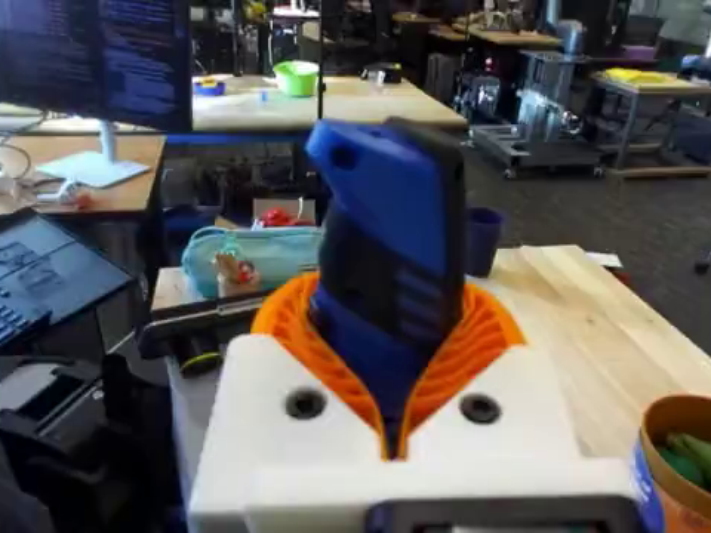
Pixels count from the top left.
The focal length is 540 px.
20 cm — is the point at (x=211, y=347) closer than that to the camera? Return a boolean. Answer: false
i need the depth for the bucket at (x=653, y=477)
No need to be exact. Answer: 48 cm from the camera.
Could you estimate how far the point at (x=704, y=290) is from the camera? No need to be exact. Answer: 278 cm from the camera.
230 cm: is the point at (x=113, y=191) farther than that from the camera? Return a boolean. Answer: false
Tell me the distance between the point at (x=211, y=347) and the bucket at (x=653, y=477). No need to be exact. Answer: approx 43 cm
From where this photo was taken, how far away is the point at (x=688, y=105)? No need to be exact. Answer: I'd estimate 477 cm.
